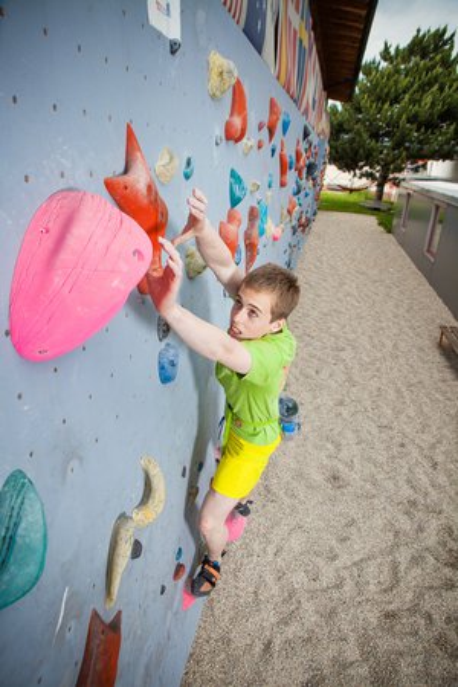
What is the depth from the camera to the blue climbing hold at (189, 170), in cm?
141.2
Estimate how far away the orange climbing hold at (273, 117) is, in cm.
277.1
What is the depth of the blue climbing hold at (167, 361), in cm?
139.2
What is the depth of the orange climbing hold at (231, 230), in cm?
193.8
